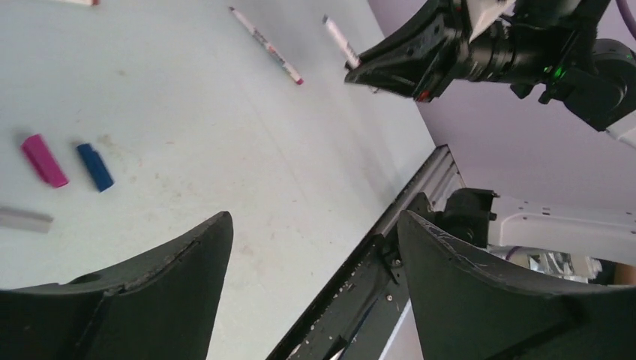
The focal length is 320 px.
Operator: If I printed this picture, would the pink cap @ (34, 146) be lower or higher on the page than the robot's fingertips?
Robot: The pink cap @ (34, 146) is higher in the picture.
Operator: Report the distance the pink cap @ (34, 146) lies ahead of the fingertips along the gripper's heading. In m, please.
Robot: Approximately 0.092 m.
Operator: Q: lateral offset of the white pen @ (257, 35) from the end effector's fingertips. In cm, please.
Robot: My estimate is 8.0 cm to the left.
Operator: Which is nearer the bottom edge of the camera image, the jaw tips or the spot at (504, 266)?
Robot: The spot at (504, 266) is closer to the bottom edge than the jaw tips.
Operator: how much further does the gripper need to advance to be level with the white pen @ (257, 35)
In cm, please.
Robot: It's 34.0 cm.
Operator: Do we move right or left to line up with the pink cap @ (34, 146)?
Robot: Going by the photo, left.
